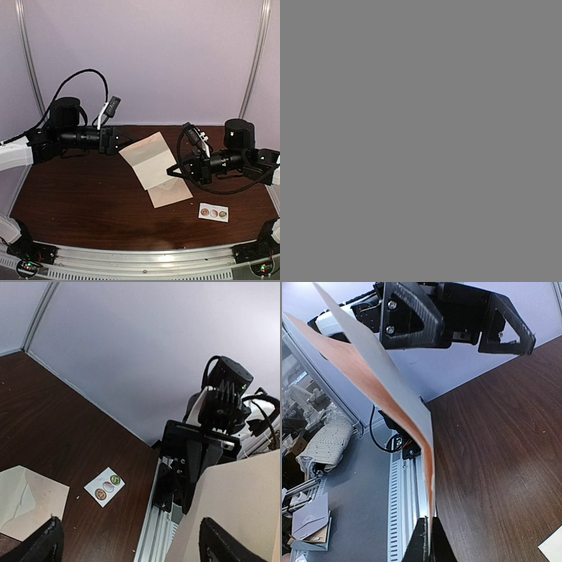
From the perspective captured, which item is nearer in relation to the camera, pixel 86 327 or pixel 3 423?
pixel 3 423

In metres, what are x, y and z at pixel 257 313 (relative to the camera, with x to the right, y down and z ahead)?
(0.396, -0.363, 0.510)

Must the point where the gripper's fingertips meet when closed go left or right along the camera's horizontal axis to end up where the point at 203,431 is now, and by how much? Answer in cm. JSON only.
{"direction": "right", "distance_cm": 8.1}

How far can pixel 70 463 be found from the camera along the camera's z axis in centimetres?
46.9

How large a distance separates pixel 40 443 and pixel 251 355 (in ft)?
2.312

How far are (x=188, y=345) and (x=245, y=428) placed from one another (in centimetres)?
32.5

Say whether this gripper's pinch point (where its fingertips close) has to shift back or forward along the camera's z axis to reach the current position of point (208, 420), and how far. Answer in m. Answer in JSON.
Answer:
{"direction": "forward", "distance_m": 0.113}

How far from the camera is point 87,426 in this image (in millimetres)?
607

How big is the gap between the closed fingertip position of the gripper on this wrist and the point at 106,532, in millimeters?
364

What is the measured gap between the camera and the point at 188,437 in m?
0.223

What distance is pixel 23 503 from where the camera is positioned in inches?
12.53

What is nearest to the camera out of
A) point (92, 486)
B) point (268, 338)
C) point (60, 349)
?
point (92, 486)

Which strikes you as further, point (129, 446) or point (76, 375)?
point (76, 375)

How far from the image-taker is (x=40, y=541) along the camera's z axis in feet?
0.208

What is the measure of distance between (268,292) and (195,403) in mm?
566

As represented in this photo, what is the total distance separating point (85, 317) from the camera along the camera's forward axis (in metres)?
0.636

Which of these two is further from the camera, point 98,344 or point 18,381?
point 98,344

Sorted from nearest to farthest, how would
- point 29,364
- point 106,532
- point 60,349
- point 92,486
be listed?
point 106,532, point 92,486, point 29,364, point 60,349

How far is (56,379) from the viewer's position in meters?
0.679

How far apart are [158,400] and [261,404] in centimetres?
38.8

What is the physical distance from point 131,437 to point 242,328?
550 mm

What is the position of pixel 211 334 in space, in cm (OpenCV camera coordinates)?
(23.9, -28.9, 58.2)

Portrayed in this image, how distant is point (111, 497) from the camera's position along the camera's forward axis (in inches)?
18.60

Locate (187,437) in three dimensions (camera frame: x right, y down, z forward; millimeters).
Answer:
(55, 17, 222)

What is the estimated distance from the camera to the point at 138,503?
0.513 m

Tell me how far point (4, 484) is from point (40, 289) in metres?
0.672

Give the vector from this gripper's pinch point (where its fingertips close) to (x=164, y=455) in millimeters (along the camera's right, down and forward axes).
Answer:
(36, -12, 169)
